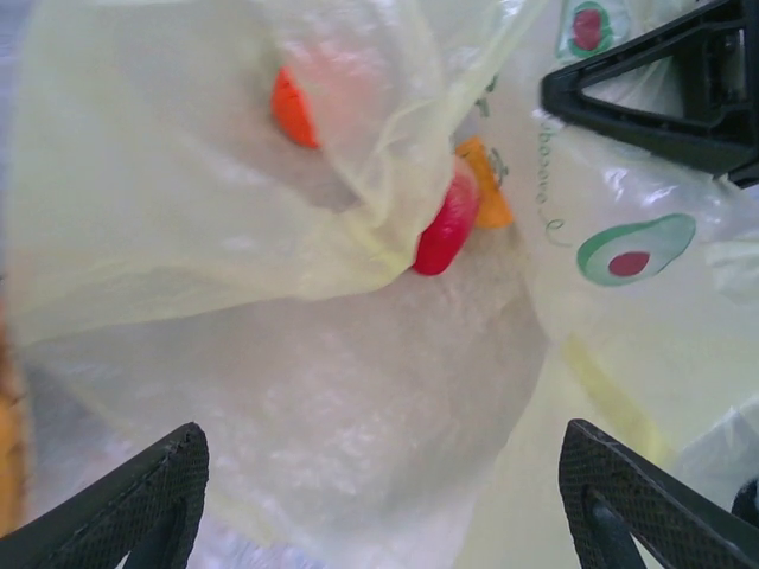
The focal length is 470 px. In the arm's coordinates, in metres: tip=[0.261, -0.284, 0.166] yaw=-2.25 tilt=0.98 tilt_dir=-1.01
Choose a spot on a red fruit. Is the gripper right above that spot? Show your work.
Red fruit: pixel (445, 227)
Going straight down, the gripper lands at: (239, 475)
Offset right in the image ≈ 0.090 m
Offset up in the image ≈ 0.133 m
Image right, in the arm's axes = (cos(yaw), sin(yaw)) = (cos(-2.25), sin(-2.25)) = (-0.628, -0.778)
Image up, in the arm's axes = (-sin(yaw), cos(yaw)) = (0.778, -0.628)
Move = offset right × image right + offset up × image up = 0.090 × (-0.628, -0.778) + 0.133 × (0.778, -0.628) = (0.047, -0.154) m
New position = tip + move = (0.261, -0.284) + (0.047, -0.154) = (0.308, -0.438) m
Distance to move = √(0.047² + (-0.154)²) = 0.161 m
Lined up (within 0.02 m)? 0.161 ≥ 0.02, so no
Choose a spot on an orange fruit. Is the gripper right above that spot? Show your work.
Orange fruit: pixel (291, 107)
Going straight down, the gripper lands at: (239, 475)
Offset right in the image ≈ 0.001 m
Offset up in the image ≈ 0.213 m
Image right, in the arm's axes = (cos(yaw), sin(yaw)) = (cos(-2.25), sin(-2.25)) = (-0.628, -0.778)
Image up, in the arm's axes = (-sin(yaw), cos(yaw)) = (0.778, -0.628)
Move = offset right × image right + offset up × image up = 0.001 × (-0.628, -0.778) + 0.213 × (0.778, -0.628) = (0.165, -0.135) m
New position = tip + move = (0.261, -0.284) + (0.165, -0.135) = (0.426, -0.419) m
Distance to move = √(0.165² + (-0.135)²) = 0.213 m
Lined up (within 0.02 m)? 0.213 ≥ 0.02, so no
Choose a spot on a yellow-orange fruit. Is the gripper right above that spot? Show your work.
Yellow-orange fruit: pixel (489, 191)
Going straight down, the gripper lands at: (239, 475)
Offset right in the image ≈ 0.117 m
Offset up in the image ≈ 0.160 m
Image right, in the arm's axes = (cos(yaw), sin(yaw)) = (cos(-2.25), sin(-2.25)) = (-0.628, -0.778)
Image up, in the arm's axes = (-sin(yaw), cos(yaw)) = (0.778, -0.628)
Move = offset right × image right + offset up × image up = 0.117 × (-0.628, -0.778) + 0.160 × (0.778, -0.628) = (0.051, -0.192) m
New position = tip + move = (0.261, -0.284) + (0.051, -0.192) = (0.312, -0.476) m
Distance to move = √(0.051² + (-0.192)²) = 0.199 m
Lined up (within 0.02 m)? 0.199 ≥ 0.02, so no
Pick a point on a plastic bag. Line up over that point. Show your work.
Plastic bag: pixel (238, 237)
Going straight down, the gripper lands at: (239, 475)
Offset right in the image ≈ -0.016 m
Offset up in the image ≈ 0.127 m
Image right, in the arm's axes = (cos(yaw), sin(yaw)) = (cos(-2.25), sin(-2.25)) = (-0.628, -0.778)
Image up, in the arm's axes = (-sin(yaw), cos(yaw)) = (0.778, -0.628)
Move = offset right × image right + offset up × image up = -0.016 × (-0.628, -0.778) + 0.127 × (0.778, -0.628) = (0.109, -0.067) m
New position = tip + move = (0.261, -0.284) + (0.109, -0.067) = (0.370, -0.351) m
Distance to move = √(0.109² + (-0.067)²) = 0.128 m
Lined up before moving (within 0.02 m)? 0.128 ≥ 0.02, so no
